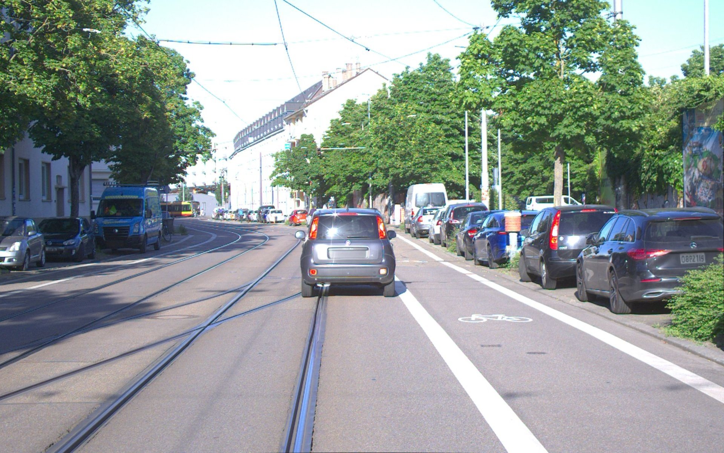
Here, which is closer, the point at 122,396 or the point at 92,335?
the point at 122,396

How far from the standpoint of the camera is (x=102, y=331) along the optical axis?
1634cm

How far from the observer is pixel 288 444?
841cm

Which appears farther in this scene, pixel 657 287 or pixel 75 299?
pixel 75 299

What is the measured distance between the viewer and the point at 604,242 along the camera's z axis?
19674mm

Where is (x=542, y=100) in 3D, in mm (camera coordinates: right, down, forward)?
(3944, -2588, 27851)

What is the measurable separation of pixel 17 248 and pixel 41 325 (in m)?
19.0

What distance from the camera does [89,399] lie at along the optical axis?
10456 mm

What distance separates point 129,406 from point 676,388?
455cm

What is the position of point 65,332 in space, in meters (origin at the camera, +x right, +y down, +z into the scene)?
(-3.72, 1.38, 16.33)

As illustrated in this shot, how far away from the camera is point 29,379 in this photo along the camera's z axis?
11.8 meters

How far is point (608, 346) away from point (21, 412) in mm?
6757

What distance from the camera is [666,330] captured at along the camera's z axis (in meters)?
15.5

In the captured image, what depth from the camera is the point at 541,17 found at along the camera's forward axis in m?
29.1

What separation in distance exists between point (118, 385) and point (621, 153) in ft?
78.3

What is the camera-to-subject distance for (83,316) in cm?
1877

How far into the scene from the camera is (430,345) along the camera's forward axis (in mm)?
14317

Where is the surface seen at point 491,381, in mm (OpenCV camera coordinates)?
(1164, 1394, 11391)

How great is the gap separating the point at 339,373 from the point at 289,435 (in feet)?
10.9

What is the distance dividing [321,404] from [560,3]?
19001 millimetres

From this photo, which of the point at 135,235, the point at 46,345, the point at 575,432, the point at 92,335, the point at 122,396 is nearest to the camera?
the point at 575,432

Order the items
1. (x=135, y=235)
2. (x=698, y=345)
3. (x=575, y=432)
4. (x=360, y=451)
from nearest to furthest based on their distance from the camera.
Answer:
(x=360, y=451), (x=575, y=432), (x=698, y=345), (x=135, y=235)

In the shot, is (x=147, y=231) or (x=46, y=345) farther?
(x=147, y=231)
